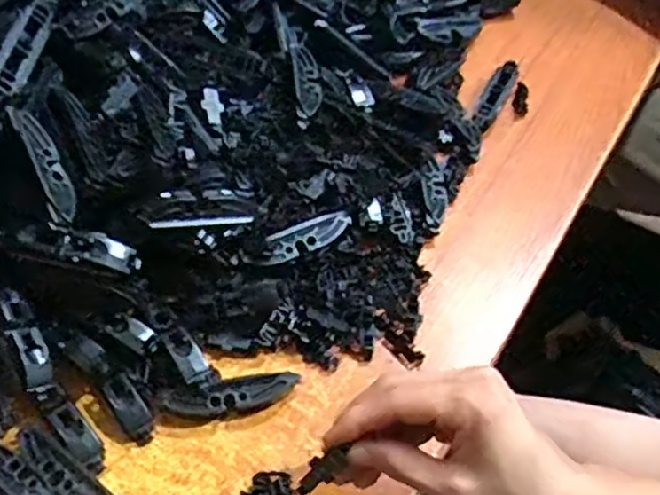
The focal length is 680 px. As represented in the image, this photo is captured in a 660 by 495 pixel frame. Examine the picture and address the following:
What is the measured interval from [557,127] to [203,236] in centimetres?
30.4

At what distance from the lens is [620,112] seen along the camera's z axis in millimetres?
559

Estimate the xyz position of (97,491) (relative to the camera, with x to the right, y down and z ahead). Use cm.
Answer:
(-12.3, 13.0, 35.0)

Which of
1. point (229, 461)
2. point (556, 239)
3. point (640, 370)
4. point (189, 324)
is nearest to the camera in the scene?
point (229, 461)

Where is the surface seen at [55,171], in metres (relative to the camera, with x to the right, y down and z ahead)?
(-0.154, -0.041, 0.389)

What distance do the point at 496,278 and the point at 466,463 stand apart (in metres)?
0.190

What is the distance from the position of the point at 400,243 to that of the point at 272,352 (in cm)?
11.5

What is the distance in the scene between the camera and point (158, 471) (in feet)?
1.231

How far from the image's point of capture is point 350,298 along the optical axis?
42.8 cm

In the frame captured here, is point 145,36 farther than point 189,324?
Yes

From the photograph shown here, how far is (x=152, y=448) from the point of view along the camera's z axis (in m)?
0.385

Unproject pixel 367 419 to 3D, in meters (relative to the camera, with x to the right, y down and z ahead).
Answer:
(0.017, 0.079, 0.306)

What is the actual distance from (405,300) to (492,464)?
0.558 ft

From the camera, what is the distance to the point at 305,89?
46.9 centimetres

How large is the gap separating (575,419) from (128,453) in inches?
13.76

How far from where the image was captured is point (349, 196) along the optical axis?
0.451 m

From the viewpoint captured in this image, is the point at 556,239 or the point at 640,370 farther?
the point at 640,370

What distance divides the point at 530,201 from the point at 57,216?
0.323 meters

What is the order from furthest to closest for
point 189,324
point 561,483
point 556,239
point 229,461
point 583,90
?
point 583,90, point 556,239, point 189,324, point 229,461, point 561,483

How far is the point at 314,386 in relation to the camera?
409 mm

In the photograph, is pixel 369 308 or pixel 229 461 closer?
pixel 229 461

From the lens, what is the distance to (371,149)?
482 millimetres

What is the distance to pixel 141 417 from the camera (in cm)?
38.5
